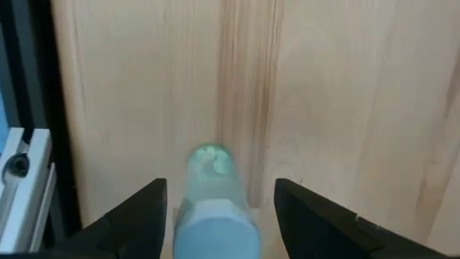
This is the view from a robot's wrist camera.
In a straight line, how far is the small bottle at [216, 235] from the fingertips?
My estimate: 3.3 centimeters.

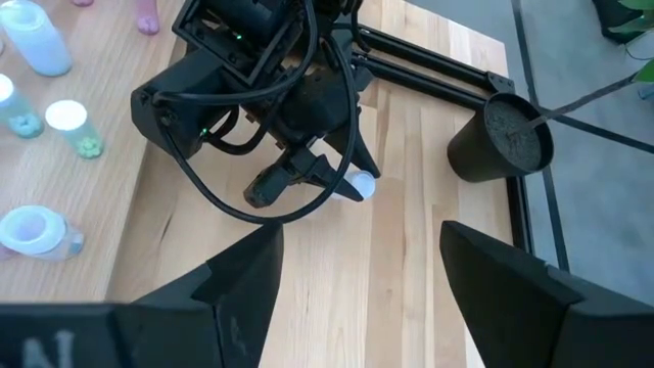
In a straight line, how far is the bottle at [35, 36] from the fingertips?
My estimate: 34.5 centimeters.

